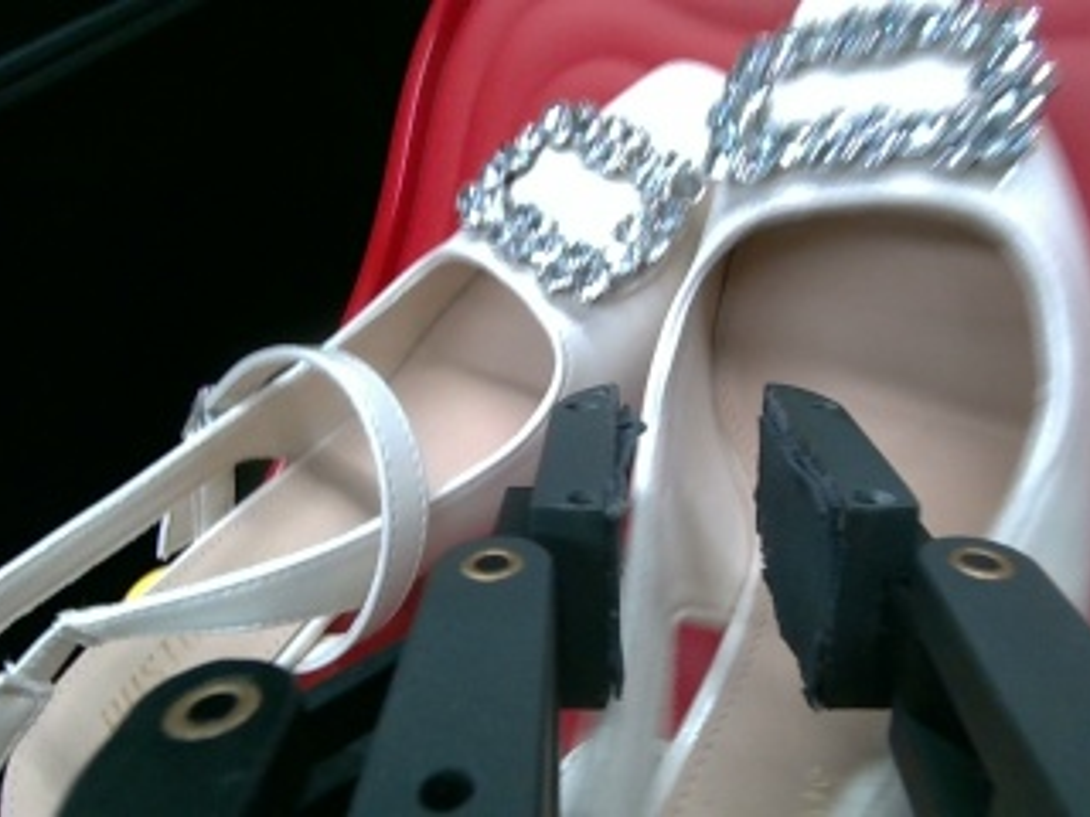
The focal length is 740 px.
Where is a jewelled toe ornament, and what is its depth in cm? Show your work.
Pixel: (580, 267)
Edges: (530, 266), (638, 126)
Span in pixels = sqrt((638 - 530)^2 + (266 - 126)^2) = 177 px
True span: about 4.0 cm
Distance = focal length * true span / span in pixels = 740 * 4.0 / 177 = 16.7 cm
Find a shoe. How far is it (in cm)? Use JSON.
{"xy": [396, 417], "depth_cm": 14.7}
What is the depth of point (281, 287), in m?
1.129
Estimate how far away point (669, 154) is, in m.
0.159
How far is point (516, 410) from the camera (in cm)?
18.8
